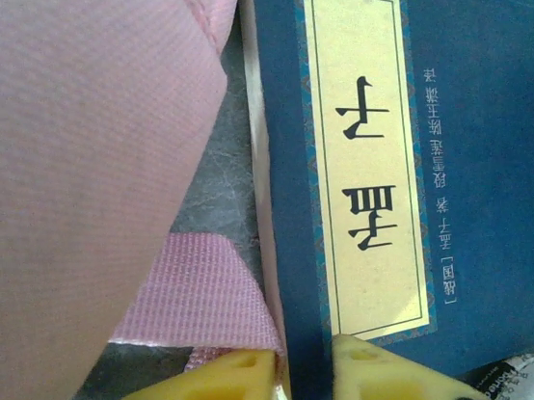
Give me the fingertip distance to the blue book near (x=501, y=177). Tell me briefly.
8.2 cm.
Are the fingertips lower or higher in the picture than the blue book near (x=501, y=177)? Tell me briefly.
The fingertips are lower in the picture.
